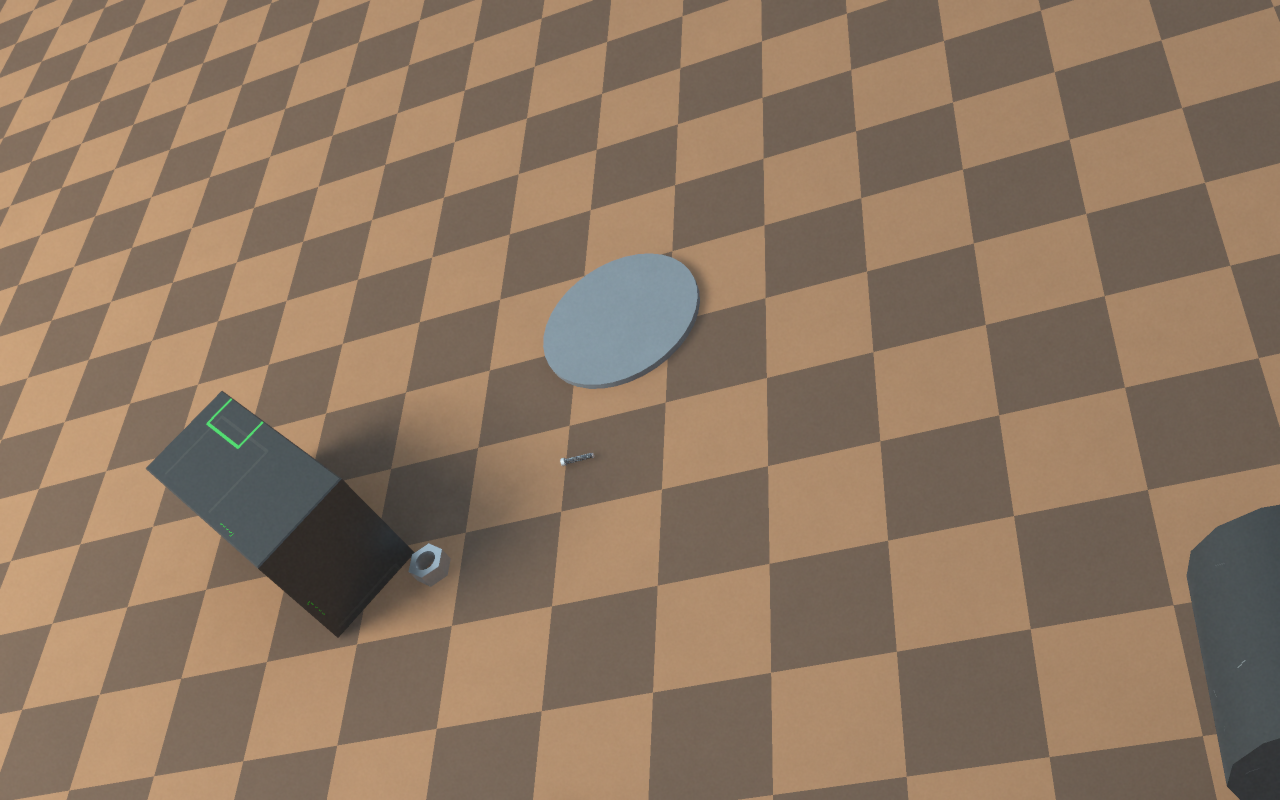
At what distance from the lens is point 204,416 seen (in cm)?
83.2

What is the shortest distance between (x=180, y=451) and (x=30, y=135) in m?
0.682

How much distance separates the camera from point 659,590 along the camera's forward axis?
715 mm

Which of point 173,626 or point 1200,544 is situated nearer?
point 1200,544

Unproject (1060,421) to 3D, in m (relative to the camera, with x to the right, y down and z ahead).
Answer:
(0.201, 0.010, 0.678)

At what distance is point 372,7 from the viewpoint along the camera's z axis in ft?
4.023

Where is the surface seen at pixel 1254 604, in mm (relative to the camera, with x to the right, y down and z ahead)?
(163, 54, 376)

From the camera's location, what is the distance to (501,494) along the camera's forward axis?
803 mm

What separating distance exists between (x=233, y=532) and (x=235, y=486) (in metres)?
0.033

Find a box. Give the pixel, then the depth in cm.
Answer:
[282,511], 75.2 cm

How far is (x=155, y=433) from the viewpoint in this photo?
97.6 centimetres

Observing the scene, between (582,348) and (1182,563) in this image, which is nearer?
(1182,563)

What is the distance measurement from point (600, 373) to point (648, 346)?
0.105 feet

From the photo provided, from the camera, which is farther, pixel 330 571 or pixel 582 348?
pixel 582 348

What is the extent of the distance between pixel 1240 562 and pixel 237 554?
63.1cm

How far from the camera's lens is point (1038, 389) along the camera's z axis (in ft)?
2.279

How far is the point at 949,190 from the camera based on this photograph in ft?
2.634

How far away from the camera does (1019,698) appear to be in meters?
0.602
